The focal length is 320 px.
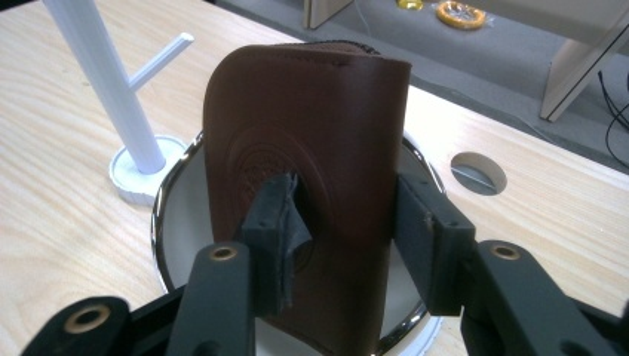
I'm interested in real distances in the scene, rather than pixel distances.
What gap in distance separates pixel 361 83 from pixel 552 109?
1746mm

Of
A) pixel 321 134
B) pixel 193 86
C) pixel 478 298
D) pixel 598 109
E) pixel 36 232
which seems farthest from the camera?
pixel 598 109

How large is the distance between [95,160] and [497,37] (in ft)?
7.533

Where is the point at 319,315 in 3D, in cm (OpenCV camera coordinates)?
(0.2, 4.4, 10.2)

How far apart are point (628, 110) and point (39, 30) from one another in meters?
2.146

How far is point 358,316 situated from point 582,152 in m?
1.691

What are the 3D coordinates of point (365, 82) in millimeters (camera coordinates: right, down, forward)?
(13, -24, 82)

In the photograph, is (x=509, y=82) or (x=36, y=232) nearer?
(x=36, y=232)

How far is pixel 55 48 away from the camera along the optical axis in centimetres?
34.4

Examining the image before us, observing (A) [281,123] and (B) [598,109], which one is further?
(B) [598,109]

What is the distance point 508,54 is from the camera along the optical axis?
6.042 feet

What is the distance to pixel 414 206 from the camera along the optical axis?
0.084 m

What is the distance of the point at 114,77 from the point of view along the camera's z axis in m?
0.181

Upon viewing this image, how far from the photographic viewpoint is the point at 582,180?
0.297 m

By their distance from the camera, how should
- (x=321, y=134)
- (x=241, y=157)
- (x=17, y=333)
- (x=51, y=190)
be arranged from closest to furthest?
(x=321, y=134)
(x=241, y=157)
(x=17, y=333)
(x=51, y=190)

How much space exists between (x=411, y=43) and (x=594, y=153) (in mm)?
1014

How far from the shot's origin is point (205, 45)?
37.5 cm

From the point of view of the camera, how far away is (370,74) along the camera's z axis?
0.267 ft

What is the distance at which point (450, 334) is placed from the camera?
200 millimetres

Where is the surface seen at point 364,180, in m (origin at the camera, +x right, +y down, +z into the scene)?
(0.014, 0.001, 0.088)

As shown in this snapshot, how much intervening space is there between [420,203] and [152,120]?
10.91 inches

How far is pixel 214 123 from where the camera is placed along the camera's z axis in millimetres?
115

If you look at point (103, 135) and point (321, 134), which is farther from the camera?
point (103, 135)
